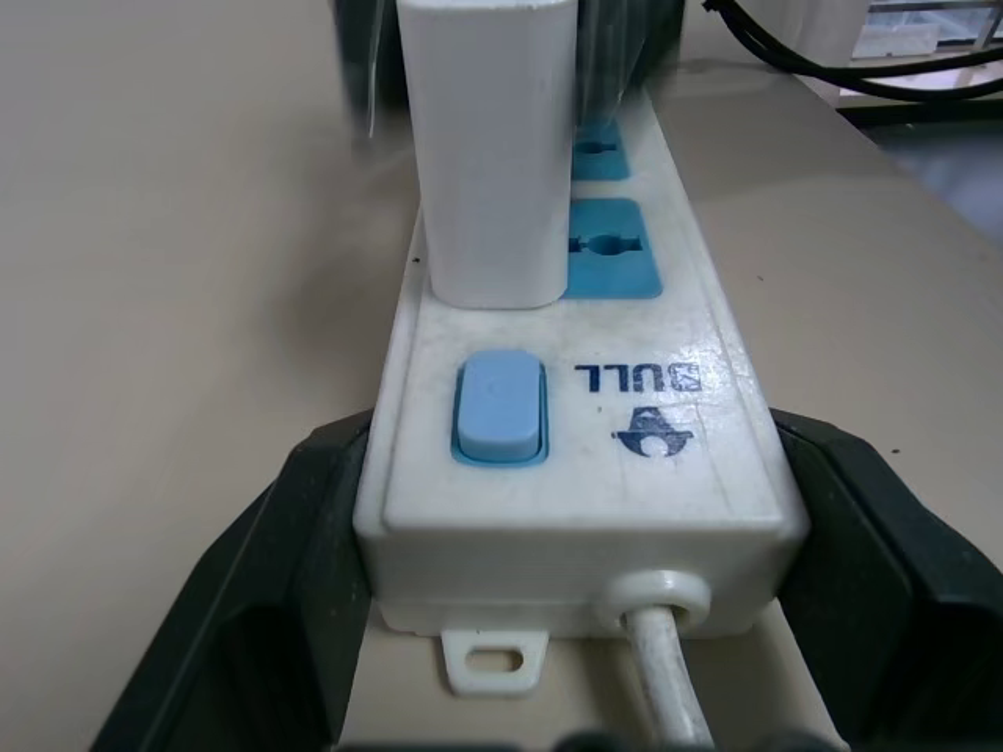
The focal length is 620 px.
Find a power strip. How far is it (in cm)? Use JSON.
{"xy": [691, 441], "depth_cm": 8.3}
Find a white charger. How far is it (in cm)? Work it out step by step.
Location: (494, 149)
Edge pixels: (416, 155), (571, 155)
Size in the image = 571 - 416 = 155 px
Actual size ~ 2.2 cm
Distance = focal length * actual size / size in the image = 620 * 2.2 / 155 = 8.8 cm
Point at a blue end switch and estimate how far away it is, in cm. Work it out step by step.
Location: (502, 406)
Edge pixels: (453, 408), (546, 408)
Size in the image = 546 - 453 = 93 px
Actual size ~ 1.3 cm
Distance = focal length * actual size / size in the image = 620 * 1.3 / 93 = 8.7 cm
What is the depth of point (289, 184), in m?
0.198
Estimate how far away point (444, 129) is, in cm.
8.1
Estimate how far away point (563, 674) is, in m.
0.093
